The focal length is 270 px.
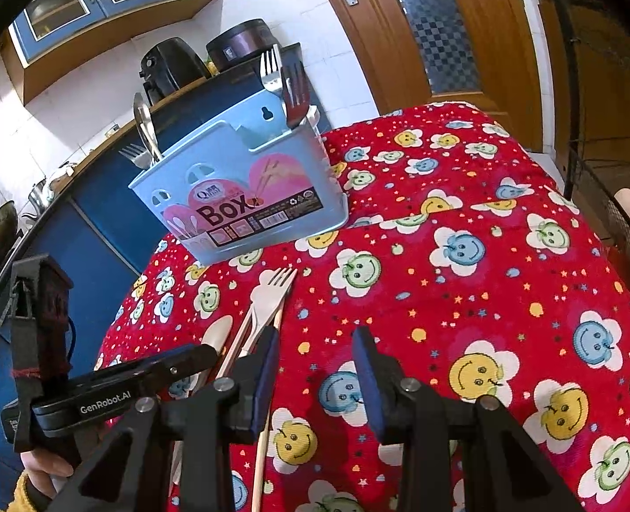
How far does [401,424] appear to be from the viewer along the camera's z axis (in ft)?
0.210

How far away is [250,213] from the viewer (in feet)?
0.804

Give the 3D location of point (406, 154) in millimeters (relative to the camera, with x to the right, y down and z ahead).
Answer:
(111, -124, 300)

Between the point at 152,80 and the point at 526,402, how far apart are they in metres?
1.274

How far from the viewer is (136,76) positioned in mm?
874

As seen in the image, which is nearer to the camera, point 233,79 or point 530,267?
point 530,267

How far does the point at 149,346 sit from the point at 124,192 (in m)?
0.513

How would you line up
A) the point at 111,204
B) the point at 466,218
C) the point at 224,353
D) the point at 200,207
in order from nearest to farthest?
the point at 466,218, the point at 224,353, the point at 200,207, the point at 111,204

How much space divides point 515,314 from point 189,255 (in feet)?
1.261

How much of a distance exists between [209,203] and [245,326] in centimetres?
11.6

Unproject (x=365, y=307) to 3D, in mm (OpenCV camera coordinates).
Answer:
(33, 34, 173)

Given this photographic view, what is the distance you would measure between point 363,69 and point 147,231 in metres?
1.167

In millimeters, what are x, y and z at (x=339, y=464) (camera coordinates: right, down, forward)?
(13, 107, 109)

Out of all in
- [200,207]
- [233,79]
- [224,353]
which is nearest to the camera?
[224,353]

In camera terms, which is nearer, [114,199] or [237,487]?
[237,487]

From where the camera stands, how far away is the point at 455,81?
937mm

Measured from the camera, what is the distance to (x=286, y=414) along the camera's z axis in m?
0.141

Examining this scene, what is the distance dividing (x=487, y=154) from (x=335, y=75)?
1.256m

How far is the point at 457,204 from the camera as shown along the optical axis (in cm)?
20.8

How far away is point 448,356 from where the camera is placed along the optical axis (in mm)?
124

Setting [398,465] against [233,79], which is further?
[233,79]

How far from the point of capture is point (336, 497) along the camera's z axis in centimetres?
9.6

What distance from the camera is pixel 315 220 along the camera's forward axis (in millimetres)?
254
